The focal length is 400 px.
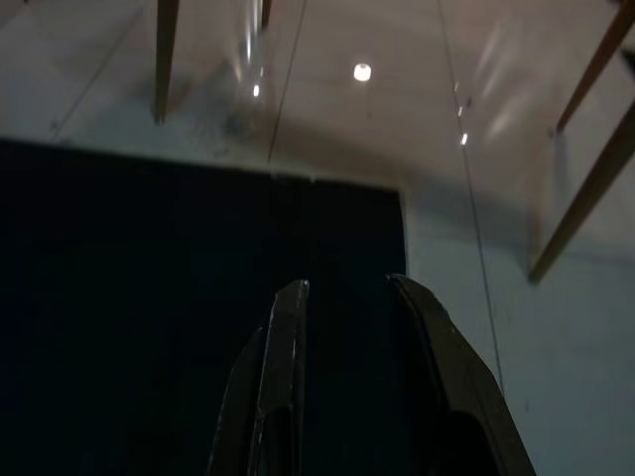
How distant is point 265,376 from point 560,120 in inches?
56.52

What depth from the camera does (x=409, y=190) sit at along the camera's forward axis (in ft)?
3.28

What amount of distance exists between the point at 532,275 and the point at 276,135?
0.71 meters

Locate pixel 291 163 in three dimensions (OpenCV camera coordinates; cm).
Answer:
(-6.8, -17.5, 100.3)

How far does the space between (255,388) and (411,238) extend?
874mm

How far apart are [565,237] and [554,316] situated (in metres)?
0.17

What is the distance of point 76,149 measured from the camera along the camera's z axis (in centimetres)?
93.9

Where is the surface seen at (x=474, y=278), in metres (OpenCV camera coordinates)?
(0.343, 0.099, 0.881)

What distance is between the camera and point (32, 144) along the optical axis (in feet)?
3.05

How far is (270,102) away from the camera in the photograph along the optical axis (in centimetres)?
113.8

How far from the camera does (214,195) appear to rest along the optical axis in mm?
910

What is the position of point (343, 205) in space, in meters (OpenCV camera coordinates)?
(0.059, -0.065, 0.943)

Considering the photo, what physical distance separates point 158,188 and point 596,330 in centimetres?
99.9

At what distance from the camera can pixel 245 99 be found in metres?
1.13

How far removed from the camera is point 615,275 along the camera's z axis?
0.93 m

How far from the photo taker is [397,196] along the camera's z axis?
981 millimetres

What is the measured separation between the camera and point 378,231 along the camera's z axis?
91.3 centimetres

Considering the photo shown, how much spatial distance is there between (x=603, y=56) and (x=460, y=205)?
1.745ft
